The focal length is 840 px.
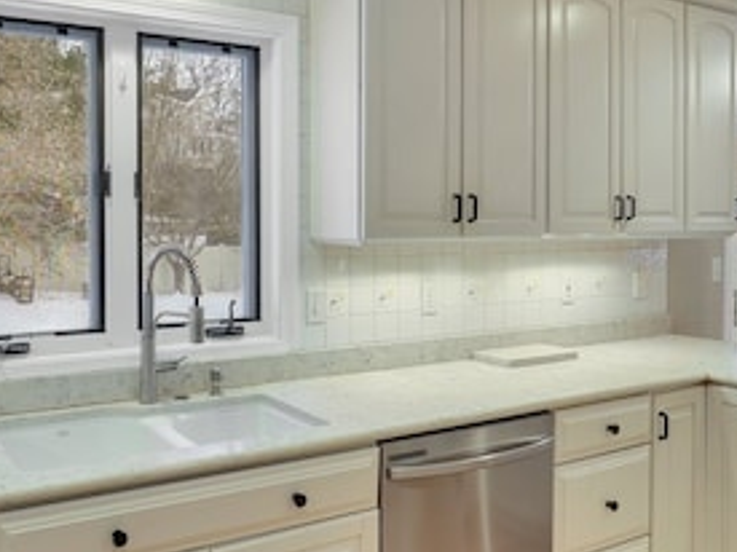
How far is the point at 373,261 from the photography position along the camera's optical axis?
2.84 m

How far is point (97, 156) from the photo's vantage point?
2.38 metres

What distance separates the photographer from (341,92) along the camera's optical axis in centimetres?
251

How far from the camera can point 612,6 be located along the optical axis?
9.83ft

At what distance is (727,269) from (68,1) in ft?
10.0

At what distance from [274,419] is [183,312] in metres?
0.45

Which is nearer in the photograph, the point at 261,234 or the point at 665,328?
the point at 261,234

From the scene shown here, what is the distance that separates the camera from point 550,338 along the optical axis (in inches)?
131

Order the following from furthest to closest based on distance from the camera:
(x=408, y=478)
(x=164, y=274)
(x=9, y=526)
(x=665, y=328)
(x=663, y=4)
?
(x=665, y=328) → (x=663, y=4) → (x=164, y=274) → (x=408, y=478) → (x=9, y=526)

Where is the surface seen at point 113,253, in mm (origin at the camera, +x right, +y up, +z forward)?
(-746, 69, 2407)

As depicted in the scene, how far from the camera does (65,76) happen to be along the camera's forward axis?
2325mm

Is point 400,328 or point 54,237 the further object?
point 400,328

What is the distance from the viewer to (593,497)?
255 centimetres

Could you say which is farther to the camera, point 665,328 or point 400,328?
point 665,328

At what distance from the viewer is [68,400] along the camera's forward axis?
2273mm

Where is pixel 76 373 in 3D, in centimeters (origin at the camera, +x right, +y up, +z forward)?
(-81, -27, 229)

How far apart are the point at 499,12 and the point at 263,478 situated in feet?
5.45

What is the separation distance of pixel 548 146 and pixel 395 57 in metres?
0.68

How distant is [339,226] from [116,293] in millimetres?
690

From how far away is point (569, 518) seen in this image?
2.50 m

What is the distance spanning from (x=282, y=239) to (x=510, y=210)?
2.46 feet

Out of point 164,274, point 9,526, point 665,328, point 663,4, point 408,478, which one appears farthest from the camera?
point 665,328

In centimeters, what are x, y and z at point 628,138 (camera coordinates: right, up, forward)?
(94, 51, 308)
